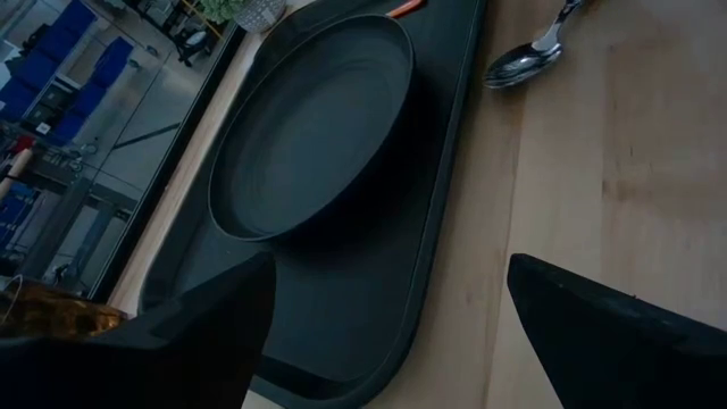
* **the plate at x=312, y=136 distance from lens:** 0.38 m
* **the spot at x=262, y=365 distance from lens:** 0.28 m
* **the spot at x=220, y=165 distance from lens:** 0.42 m
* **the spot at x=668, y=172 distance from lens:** 0.20 m
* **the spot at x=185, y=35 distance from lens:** 4.14 m
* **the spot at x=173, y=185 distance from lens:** 0.56 m
